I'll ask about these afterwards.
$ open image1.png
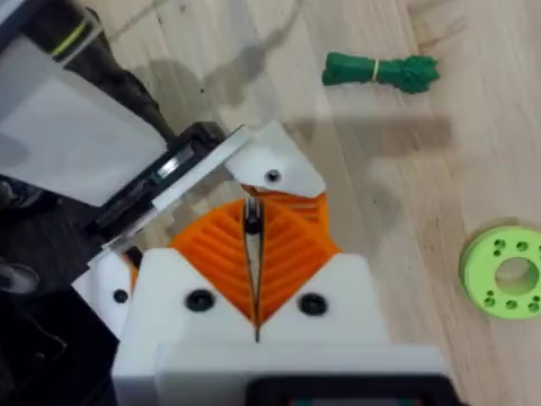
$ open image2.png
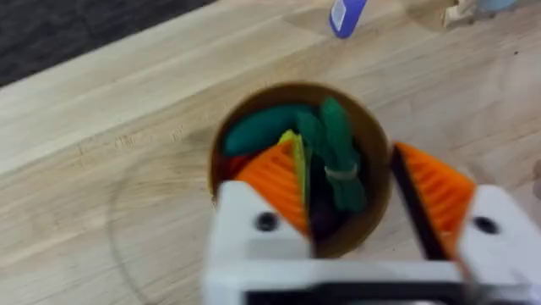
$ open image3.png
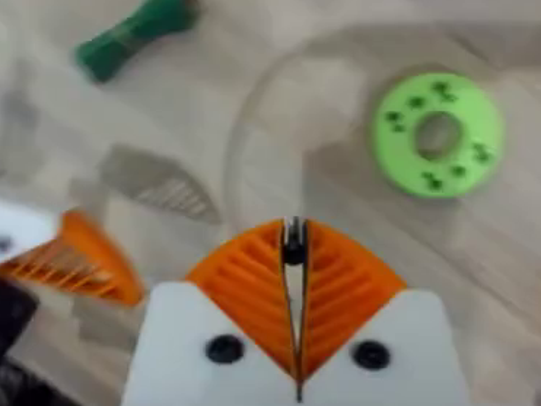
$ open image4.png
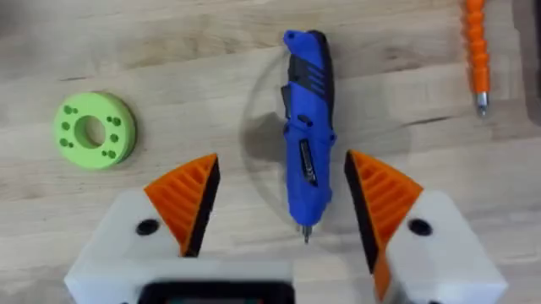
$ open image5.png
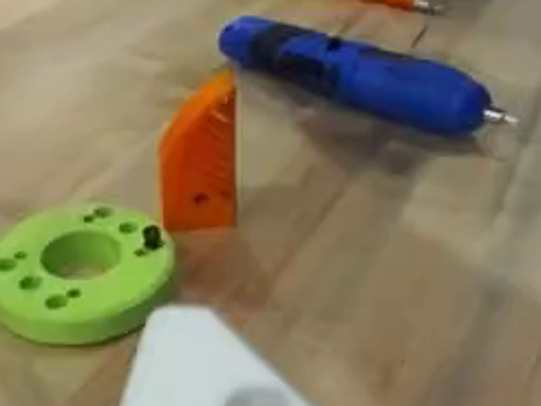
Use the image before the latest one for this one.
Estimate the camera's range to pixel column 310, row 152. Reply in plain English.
The photo places pixel column 310, row 152 at a depth of 31.9 centimetres.
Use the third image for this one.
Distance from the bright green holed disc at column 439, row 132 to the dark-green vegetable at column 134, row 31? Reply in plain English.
As the crow flies, the dark-green vegetable at column 134, row 31 to the bright green holed disc at column 439, row 132 is 23.2 centimetres.
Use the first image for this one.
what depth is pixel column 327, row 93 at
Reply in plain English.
Pixel column 327, row 93 is at a depth of 40.7 centimetres.
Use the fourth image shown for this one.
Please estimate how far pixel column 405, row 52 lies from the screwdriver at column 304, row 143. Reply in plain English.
From pixel column 405, row 52 to the screwdriver at column 304, row 143 it is 15.3 centimetres.
